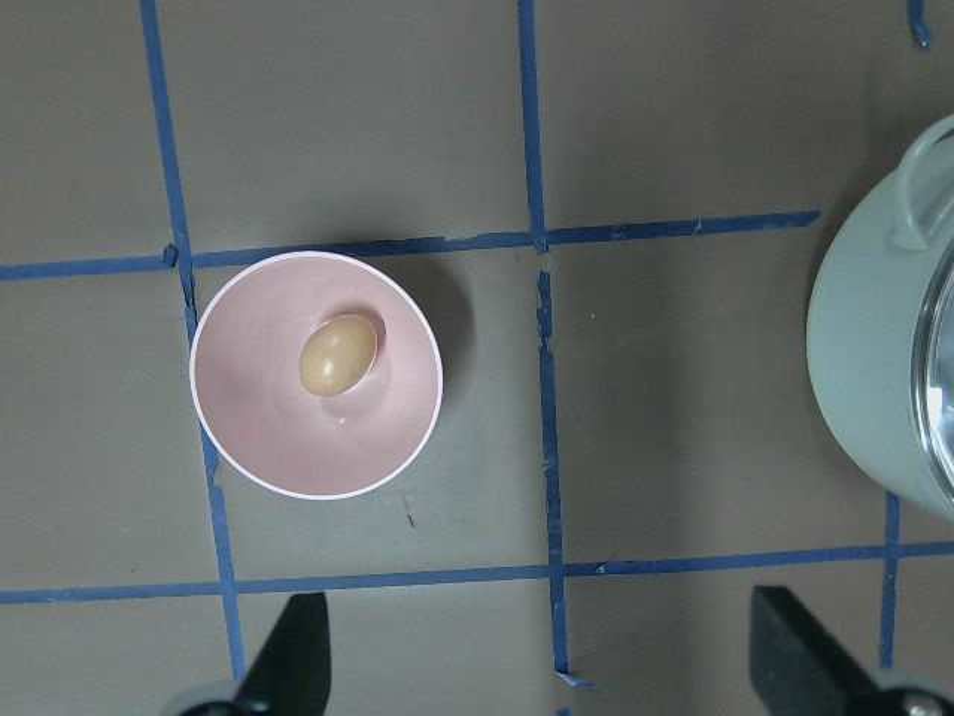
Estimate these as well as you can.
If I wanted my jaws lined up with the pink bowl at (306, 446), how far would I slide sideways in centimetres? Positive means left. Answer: 12.7
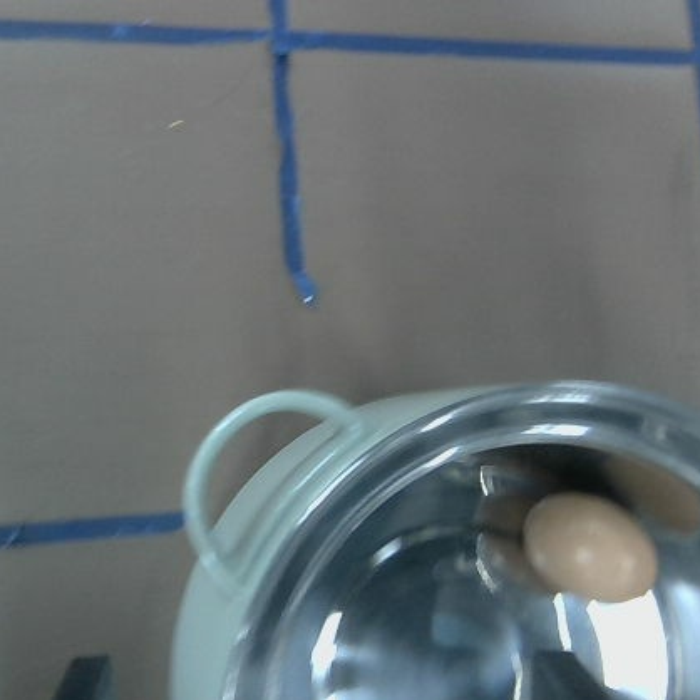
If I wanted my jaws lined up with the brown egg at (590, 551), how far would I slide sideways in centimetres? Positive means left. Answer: -12.2
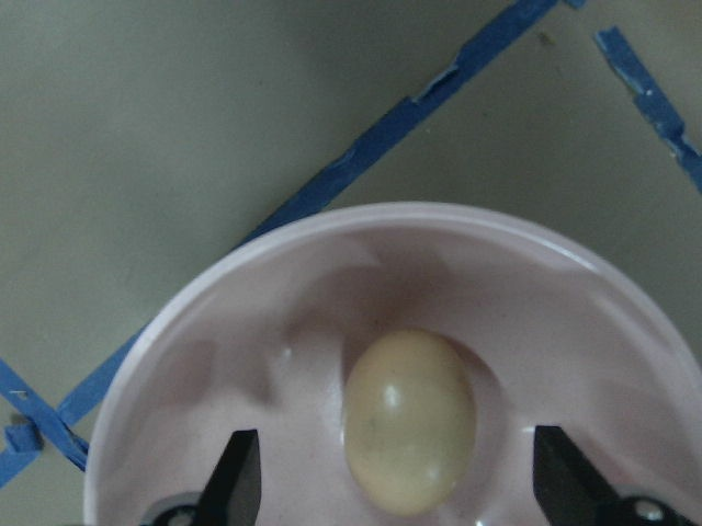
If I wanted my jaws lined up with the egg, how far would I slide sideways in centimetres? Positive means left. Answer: -0.3
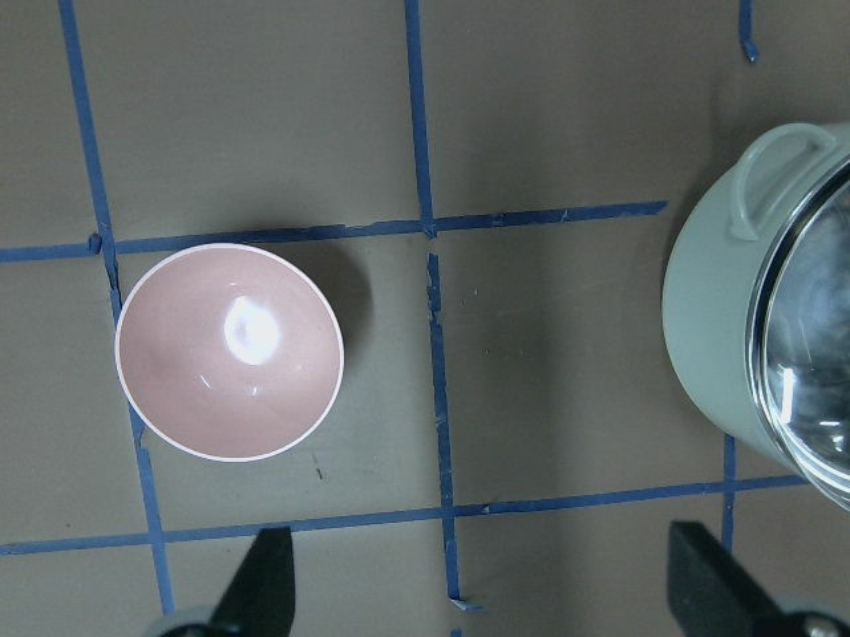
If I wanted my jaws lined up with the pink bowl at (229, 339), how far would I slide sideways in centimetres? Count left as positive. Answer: 16.3
